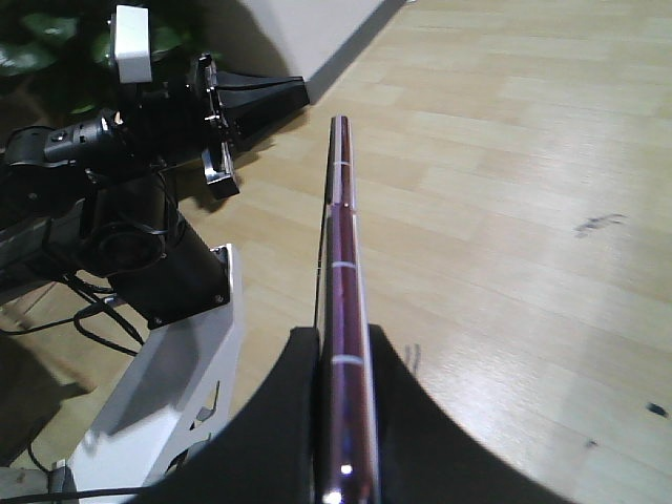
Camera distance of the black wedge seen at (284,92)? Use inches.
17.0 in
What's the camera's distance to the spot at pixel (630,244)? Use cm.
131.5 cm
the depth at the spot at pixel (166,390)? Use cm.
49.7 cm
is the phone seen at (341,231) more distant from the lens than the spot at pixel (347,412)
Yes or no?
Yes
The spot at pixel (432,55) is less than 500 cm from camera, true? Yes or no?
Yes
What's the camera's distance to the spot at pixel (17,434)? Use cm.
146.3 cm
